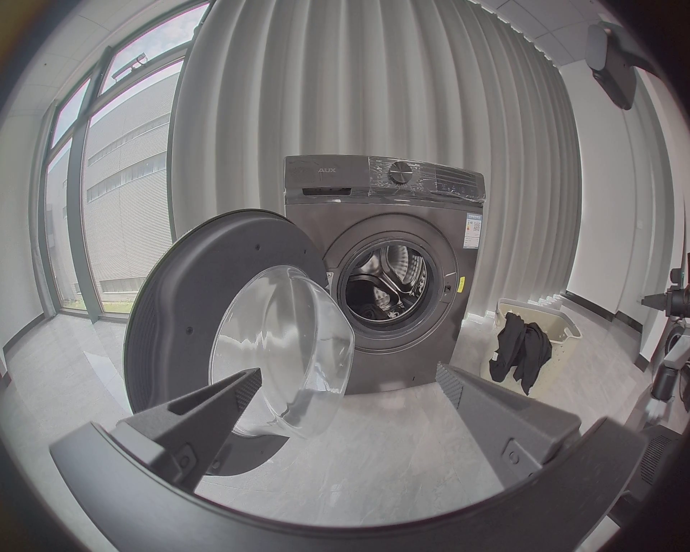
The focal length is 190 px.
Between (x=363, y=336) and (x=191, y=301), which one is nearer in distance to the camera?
(x=191, y=301)

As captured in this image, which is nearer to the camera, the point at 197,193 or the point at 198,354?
the point at 198,354

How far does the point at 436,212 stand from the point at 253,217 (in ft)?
1.506

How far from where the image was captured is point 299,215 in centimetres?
45.3

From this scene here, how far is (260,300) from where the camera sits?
0.773 ft

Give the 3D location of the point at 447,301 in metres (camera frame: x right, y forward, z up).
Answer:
(0.345, 0.574, -0.085)

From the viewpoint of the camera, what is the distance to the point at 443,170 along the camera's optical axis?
1.444 feet

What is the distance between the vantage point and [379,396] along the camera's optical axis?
676mm

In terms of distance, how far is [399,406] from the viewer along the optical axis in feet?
2.039

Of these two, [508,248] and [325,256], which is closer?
[325,256]

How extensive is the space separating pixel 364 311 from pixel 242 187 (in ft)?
2.487

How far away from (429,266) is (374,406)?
562 millimetres

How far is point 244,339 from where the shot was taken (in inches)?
8.20

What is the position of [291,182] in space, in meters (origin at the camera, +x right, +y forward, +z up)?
(-0.128, 0.416, 0.228)

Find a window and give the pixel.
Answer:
(122,179)

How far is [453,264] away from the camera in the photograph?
53.4 centimetres

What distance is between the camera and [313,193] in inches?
17.17

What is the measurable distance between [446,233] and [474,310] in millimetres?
1029
